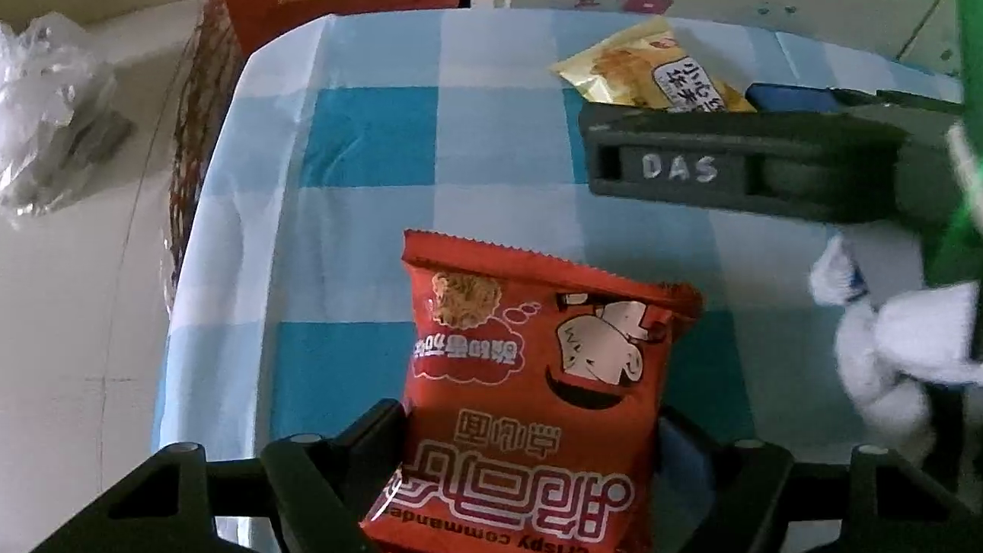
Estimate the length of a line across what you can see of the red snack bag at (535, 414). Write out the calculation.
Real span ~ 6.1 cm
Edge pixels: (405, 392), (654, 436)
Apparent span = sqrt((654 - 405)**2 + (436 - 392)**2) = 253 px
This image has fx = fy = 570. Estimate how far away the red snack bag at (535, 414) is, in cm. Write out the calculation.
Distance from the camera = focal length * real span / apparent span = 570 * 6.1 / 253 = 13.7 cm
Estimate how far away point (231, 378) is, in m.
0.17
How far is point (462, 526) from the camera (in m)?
0.12
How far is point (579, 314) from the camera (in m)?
0.14
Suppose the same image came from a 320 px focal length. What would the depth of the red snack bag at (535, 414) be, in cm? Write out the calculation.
Distance from the camera = focal length * real span / apparent span = 320 * 6.1 / 253 = 7.7 cm
